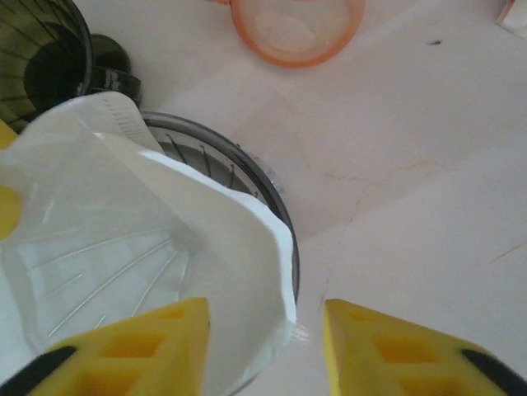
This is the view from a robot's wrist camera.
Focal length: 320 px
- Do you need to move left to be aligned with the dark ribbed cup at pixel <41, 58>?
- Yes
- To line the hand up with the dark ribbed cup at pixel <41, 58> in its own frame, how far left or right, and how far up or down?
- You'd move 0.173 metres left and 0.057 metres up.
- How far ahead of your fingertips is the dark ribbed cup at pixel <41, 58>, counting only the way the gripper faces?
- 0.199 metres from the fingertips.
